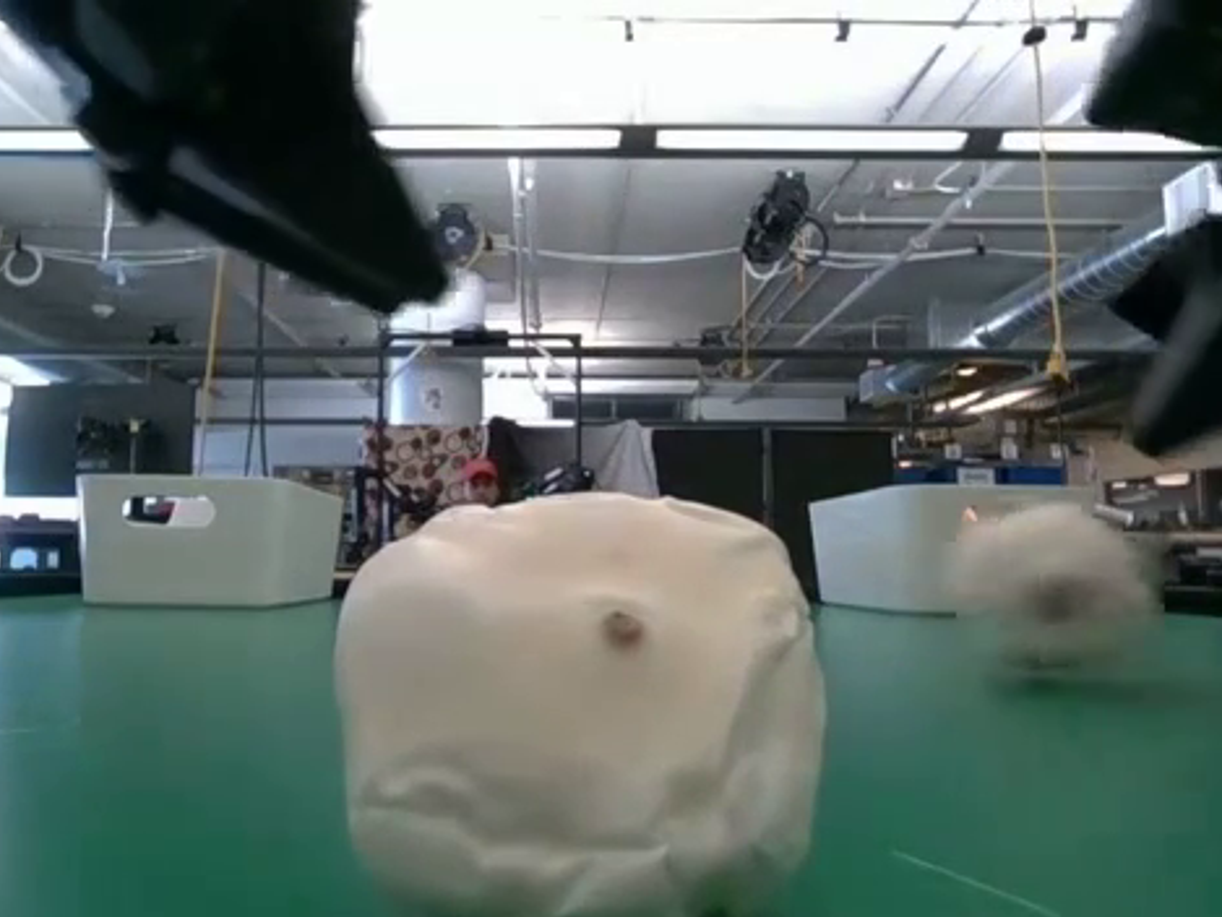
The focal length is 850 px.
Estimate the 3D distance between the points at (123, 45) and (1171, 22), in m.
0.259
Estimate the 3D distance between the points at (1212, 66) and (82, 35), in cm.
28.6
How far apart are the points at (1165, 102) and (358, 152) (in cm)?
23.9
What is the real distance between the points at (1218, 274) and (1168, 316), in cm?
8.4
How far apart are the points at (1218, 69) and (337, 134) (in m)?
0.242
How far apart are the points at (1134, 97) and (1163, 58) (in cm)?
1.8
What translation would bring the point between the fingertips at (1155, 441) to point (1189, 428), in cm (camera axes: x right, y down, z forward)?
0.3, -0.3, -0.8
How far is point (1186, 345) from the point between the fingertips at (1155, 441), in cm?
3.1
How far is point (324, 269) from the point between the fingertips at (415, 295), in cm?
3.3
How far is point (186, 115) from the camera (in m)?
0.261
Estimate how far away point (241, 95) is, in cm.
18.3
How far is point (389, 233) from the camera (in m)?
0.225
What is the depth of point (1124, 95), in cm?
25.9
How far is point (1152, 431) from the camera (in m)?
0.226
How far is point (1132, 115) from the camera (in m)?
0.265
